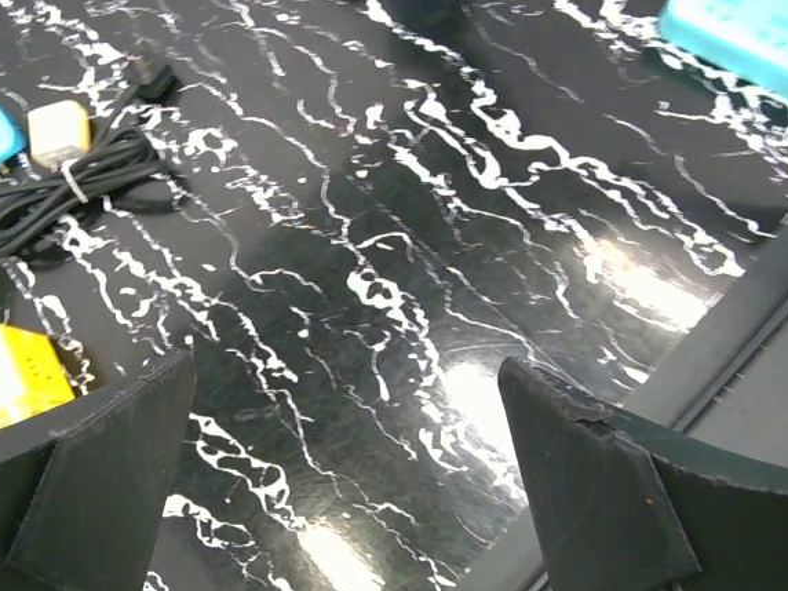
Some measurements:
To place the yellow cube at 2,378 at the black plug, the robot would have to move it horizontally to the right in the image.
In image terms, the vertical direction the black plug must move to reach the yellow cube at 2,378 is down.
